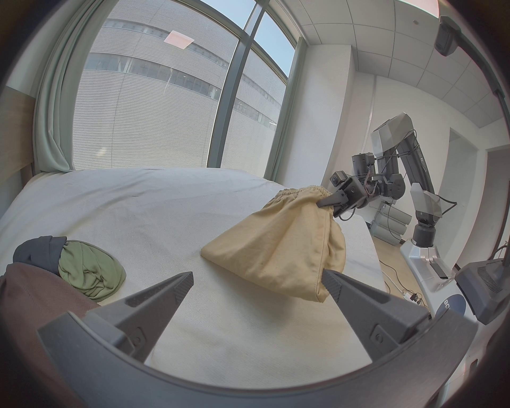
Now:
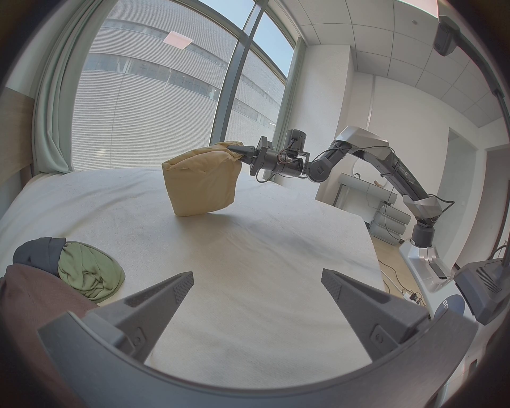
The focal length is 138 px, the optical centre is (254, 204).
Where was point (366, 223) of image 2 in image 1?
[367, 223]
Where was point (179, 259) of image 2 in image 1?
[181, 258]
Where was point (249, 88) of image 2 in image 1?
[249, 88]
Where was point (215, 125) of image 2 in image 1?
[216, 125]
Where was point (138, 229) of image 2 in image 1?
[139, 228]
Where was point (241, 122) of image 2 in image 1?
[242, 122]
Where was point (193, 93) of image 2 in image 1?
[194, 93]
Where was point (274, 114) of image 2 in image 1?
[275, 113]
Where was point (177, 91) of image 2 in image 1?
[178, 91]
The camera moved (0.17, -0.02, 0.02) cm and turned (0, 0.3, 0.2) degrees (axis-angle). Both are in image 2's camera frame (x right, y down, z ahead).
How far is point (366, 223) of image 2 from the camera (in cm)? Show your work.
Same point in image 1: (367, 223)
Lens distortion: too large to triangulate
Depth by eye: about 213.5 cm
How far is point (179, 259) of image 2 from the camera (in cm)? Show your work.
Same point in image 1: (181, 258)
Lens distortion: too large to triangulate
Depth by eye: about 25.2 cm
